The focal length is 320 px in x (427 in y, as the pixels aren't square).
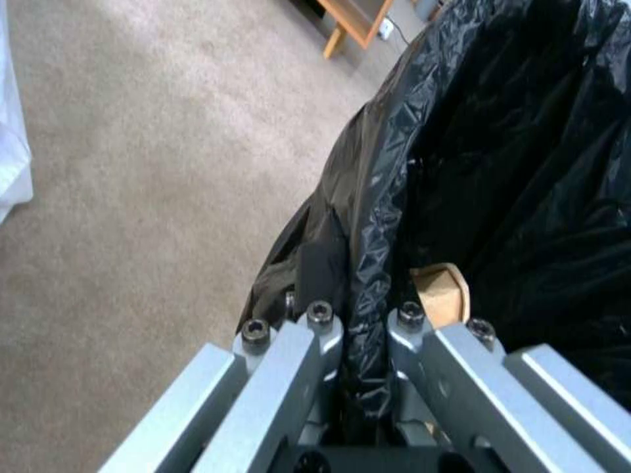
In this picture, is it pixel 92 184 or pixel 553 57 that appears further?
pixel 92 184

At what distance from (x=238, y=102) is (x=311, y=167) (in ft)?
0.895

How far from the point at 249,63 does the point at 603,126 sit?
1128 millimetres

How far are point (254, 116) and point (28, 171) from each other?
0.608 meters

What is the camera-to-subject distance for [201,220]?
2.365 ft

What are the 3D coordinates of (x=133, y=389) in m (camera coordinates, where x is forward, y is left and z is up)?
(0.505, 0.285, -0.181)

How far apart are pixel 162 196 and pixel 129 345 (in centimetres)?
25.9

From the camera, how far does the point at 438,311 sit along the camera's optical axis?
15.9 centimetres

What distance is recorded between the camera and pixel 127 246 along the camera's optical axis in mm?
604

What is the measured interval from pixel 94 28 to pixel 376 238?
1003 millimetres

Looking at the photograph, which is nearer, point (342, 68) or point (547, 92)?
point (547, 92)

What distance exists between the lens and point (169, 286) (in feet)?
2.007

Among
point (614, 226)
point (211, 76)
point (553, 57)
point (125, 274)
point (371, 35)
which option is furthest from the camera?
point (371, 35)

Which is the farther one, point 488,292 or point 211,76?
point 211,76

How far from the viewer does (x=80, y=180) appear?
2.014 ft

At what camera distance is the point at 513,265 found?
20.6 centimetres

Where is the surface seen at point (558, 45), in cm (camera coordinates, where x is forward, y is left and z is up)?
(14.4, -11.0, 6.5)

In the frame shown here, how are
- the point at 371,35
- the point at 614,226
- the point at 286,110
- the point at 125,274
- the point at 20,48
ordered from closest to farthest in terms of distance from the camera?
the point at 614,226 < the point at 125,274 < the point at 20,48 < the point at 286,110 < the point at 371,35

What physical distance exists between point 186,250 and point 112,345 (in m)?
0.195

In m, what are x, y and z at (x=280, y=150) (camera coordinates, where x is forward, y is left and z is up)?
(1.001, 0.105, 0.200)

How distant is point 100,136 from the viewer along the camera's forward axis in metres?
0.680

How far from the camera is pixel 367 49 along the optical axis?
1957mm

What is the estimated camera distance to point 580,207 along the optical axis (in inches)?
7.19
